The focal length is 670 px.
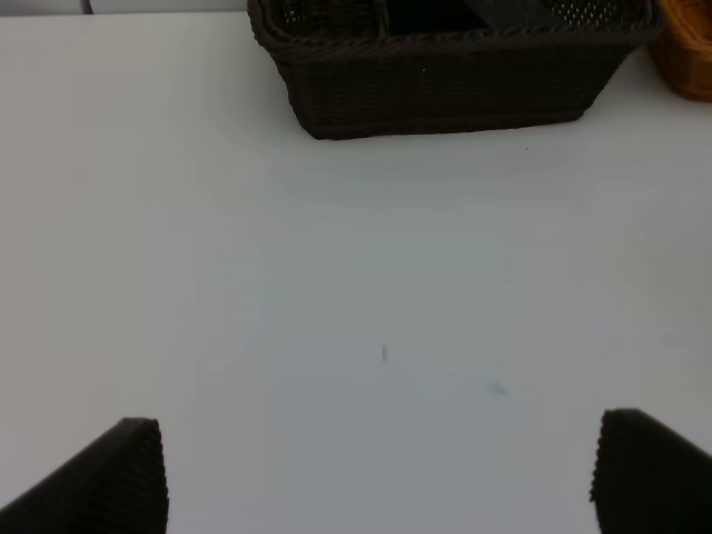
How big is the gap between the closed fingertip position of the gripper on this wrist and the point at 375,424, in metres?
0.29

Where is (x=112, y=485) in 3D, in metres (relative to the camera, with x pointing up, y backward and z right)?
(-0.031, -0.100, -0.037)

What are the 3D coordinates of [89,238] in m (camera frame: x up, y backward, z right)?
(0.023, -0.469, -0.188)

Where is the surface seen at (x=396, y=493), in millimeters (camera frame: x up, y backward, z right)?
(-124, -380, 19)

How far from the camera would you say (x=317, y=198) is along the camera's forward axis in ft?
1.66

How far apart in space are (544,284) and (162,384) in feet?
0.86

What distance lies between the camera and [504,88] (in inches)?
19.93

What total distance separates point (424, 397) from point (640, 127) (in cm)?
31.9

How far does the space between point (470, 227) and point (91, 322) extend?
267 mm

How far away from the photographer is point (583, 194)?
0.52 metres

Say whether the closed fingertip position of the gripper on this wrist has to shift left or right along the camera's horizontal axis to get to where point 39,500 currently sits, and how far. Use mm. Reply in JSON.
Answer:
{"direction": "left", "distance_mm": 46}

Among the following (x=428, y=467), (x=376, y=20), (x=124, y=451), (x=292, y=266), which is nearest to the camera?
(x=124, y=451)

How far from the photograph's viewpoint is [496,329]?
0.45 meters

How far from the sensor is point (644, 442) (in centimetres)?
10.4

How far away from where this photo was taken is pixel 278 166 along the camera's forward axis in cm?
52.1

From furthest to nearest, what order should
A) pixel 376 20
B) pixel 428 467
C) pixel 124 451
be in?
pixel 376 20
pixel 428 467
pixel 124 451

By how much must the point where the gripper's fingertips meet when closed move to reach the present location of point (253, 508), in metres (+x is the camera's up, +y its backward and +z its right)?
(-0.099, -0.247, -0.063)

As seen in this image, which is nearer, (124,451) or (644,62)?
(124,451)

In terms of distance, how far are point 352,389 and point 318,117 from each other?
0.21 m

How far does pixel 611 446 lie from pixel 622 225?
1.397 feet

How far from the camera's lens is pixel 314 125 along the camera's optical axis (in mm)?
520

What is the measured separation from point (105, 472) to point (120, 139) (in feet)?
1.55

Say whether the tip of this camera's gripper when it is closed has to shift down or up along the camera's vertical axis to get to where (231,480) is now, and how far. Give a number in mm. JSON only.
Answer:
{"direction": "down", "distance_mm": 86}

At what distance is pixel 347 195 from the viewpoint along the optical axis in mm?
508

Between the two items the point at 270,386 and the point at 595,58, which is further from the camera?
the point at 595,58

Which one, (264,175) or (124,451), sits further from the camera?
(264,175)

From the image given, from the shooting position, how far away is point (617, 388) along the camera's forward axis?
427 millimetres
